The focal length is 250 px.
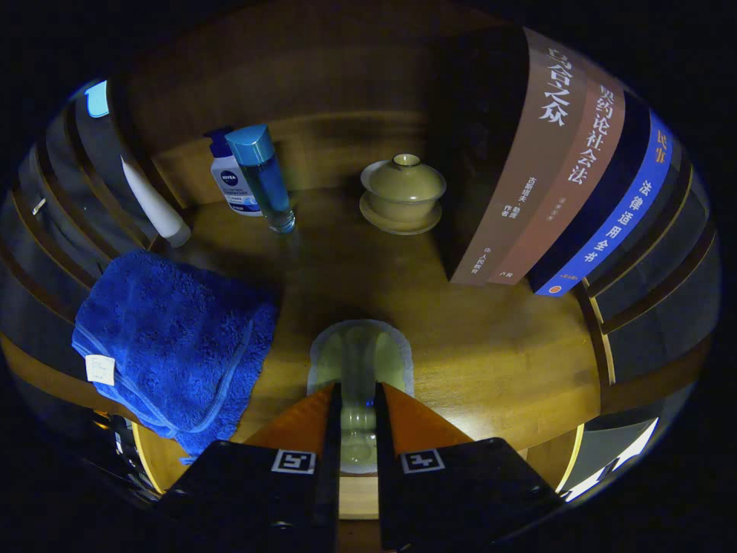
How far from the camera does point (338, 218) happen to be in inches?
10.89

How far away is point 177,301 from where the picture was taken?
0.478 ft

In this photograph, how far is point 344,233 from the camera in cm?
26.3

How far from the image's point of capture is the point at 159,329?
5.23 inches

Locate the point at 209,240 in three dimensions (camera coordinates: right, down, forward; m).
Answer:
(-0.195, -0.053, 0.265)

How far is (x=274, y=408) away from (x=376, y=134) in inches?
12.51

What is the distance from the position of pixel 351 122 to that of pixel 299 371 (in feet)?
0.918

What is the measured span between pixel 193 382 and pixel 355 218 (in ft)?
0.792

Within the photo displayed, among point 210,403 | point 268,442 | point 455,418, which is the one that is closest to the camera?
point 268,442

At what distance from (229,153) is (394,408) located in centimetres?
27.3

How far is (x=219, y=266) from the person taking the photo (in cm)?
24.2

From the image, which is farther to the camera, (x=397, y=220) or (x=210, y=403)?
(x=397, y=220)

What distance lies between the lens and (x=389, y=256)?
0.246 m

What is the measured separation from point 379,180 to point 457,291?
0.455 feet

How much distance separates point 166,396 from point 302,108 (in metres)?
0.314

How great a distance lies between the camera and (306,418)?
0.087 metres

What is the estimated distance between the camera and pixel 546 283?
0.199 metres

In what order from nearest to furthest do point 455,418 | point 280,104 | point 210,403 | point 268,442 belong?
point 268,442 < point 210,403 < point 455,418 < point 280,104

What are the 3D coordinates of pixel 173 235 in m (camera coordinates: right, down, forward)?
(-0.245, -0.064, 0.245)

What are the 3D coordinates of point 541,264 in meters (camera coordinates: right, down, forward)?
(0.168, -0.015, 0.202)

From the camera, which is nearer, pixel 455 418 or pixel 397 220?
pixel 455 418

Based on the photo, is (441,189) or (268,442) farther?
(441,189)

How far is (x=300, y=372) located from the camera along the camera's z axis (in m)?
0.182
